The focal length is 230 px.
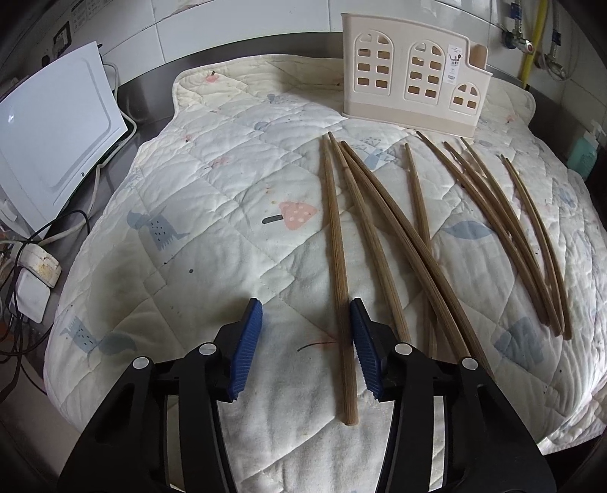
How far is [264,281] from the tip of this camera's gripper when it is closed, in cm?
2.8

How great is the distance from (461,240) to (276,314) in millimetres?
138

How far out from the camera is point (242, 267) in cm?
14.2

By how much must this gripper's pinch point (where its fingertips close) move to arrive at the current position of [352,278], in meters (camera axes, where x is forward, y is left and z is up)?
(0.004, -0.027, 0.015)

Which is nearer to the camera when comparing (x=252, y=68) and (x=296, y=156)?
(x=296, y=156)

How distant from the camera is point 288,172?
19.6 centimetres

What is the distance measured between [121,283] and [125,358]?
0.062 m

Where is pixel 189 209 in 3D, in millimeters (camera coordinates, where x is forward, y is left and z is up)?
(178, 98, 30)

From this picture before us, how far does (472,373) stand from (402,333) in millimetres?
56

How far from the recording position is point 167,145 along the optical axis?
260 mm

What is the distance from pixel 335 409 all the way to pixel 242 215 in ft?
0.462

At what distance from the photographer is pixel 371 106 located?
0.806 feet

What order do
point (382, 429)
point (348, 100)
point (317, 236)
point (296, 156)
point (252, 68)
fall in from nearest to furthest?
point (382, 429)
point (317, 236)
point (296, 156)
point (348, 100)
point (252, 68)

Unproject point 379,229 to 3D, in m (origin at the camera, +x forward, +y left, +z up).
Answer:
(0.154, -0.050, 0.011)

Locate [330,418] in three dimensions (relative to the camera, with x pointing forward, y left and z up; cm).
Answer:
(9.0, -1.2, -8.4)

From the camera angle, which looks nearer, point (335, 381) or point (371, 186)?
point (335, 381)

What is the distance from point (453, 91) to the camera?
193 millimetres

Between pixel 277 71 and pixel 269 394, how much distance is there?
43.5 centimetres

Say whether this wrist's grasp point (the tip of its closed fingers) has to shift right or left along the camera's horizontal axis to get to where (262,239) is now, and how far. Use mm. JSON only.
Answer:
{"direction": "left", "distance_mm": 29}

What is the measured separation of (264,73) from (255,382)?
1.407 ft

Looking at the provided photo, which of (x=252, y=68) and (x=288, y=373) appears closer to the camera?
(x=288, y=373)

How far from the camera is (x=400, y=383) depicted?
62mm

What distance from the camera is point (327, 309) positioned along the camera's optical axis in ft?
0.409

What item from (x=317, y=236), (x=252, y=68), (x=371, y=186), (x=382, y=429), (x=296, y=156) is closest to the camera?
(x=382, y=429)

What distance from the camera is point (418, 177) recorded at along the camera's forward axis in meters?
0.183

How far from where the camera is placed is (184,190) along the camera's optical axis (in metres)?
0.195

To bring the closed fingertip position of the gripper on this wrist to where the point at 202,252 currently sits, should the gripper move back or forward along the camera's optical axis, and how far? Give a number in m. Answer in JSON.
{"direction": "forward", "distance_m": 0.021}
